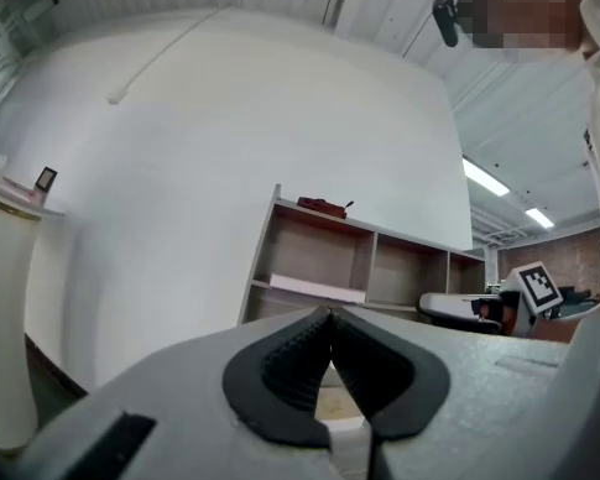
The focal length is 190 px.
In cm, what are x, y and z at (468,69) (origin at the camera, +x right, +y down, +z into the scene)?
(142.1, -147.0, 81.4)

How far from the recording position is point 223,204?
0.623 m

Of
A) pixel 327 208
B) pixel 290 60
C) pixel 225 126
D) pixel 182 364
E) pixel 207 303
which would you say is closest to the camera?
pixel 182 364

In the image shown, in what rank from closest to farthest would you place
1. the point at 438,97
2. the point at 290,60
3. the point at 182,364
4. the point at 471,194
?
the point at 182,364 < the point at 290,60 < the point at 438,97 < the point at 471,194

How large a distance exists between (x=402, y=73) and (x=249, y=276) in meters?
1.599

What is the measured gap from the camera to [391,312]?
23.82 inches

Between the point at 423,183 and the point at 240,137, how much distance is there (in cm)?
84.3

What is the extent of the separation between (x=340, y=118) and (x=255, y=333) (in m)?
0.917

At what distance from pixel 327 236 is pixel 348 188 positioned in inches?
8.55

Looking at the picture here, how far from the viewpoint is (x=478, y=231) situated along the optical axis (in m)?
3.423

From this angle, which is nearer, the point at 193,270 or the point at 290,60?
the point at 193,270

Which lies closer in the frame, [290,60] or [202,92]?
[202,92]

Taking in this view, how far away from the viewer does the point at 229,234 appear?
2.000 ft

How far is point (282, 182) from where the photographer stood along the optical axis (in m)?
0.659

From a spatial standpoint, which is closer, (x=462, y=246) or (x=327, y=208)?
(x=327, y=208)

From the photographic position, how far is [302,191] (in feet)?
2.172

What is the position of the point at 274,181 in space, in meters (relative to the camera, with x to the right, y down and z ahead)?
(-0.097, -0.210, 0.656)

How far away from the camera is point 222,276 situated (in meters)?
0.587

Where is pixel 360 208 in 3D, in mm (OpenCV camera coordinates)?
(230, -119, 677)

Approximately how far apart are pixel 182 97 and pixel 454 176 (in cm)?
146.8

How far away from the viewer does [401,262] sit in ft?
2.110

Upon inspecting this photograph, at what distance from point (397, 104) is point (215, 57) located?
1091 mm

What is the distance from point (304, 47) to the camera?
820mm
